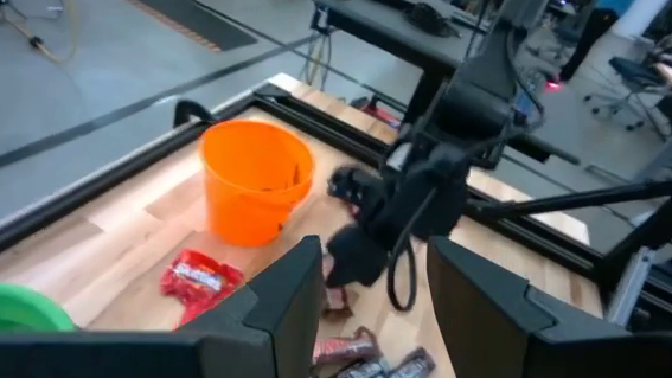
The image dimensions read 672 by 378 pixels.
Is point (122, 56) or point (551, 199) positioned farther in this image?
point (122, 56)

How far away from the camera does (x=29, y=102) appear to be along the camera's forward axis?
73.41 inches

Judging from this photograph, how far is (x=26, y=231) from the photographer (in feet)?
1.431

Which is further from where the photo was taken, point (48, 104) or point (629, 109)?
point (629, 109)

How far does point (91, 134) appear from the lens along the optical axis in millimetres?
1818

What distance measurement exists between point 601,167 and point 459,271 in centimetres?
371.5

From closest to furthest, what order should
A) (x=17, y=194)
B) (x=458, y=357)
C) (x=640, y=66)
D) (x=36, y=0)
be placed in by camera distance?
(x=458, y=357), (x=17, y=194), (x=36, y=0), (x=640, y=66)

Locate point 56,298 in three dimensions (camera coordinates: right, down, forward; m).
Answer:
(-0.290, 0.113, 0.400)

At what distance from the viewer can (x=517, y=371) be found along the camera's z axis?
6.2 cm

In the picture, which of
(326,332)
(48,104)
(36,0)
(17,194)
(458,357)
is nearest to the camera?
(458,357)

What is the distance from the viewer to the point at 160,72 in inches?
93.96

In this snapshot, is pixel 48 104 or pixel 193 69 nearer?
pixel 48 104

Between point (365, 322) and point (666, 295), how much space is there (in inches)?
22.85

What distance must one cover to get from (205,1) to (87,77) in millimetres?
1708

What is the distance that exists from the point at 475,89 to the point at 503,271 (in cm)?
31.9

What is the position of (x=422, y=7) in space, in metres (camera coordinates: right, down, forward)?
(0.239, -0.500, 1.046)

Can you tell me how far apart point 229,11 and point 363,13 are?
2882 mm

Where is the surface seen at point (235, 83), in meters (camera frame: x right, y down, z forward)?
(-0.664, -0.697, 2.536)

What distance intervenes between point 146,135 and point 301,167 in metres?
1.661

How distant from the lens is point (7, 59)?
206.1 cm

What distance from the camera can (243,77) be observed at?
2640 millimetres

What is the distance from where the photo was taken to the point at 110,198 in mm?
512

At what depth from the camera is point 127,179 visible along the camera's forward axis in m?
0.542
